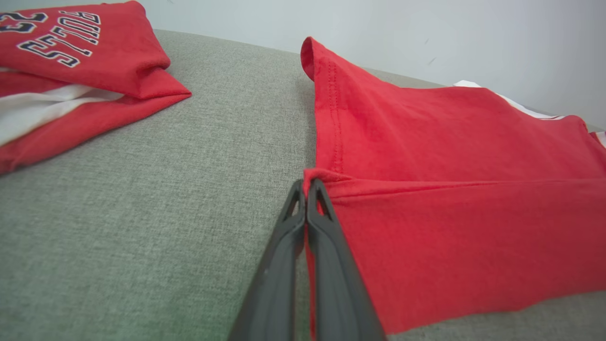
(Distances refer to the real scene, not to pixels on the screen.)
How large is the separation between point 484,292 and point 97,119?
0.812 ft

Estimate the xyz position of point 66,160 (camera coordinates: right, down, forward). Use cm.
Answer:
(-13.4, -1.2, 12.4)

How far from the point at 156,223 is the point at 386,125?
0.164 metres

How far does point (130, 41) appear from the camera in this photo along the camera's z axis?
0.163m

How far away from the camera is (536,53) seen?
46.2cm

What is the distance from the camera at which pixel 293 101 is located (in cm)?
20.1

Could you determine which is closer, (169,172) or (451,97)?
(169,172)

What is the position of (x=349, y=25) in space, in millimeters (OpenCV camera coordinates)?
(95, -312, 445)

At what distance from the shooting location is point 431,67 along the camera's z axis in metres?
0.493

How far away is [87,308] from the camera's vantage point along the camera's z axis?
0.286 ft

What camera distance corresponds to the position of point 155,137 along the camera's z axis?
145mm

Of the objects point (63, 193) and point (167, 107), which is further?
point (167, 107)

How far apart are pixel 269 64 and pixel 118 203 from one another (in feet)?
0.684

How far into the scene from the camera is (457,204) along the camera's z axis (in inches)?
5.67

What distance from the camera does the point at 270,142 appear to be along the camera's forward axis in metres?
0.159

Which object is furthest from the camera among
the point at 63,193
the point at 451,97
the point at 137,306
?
the point at 451,97

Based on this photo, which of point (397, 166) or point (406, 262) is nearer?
point (406, 262)

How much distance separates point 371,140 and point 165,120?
0.148 m

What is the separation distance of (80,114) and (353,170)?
17.5 centimetres

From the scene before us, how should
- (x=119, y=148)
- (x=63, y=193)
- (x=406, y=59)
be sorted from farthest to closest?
(x=406, y=59)
(x=119, y=148)
(x=63, y=193)

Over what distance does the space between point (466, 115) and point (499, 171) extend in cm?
8.0

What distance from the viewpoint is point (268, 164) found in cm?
14.6

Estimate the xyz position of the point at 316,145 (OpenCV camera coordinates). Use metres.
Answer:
(0.010, -0.025, 0.157)
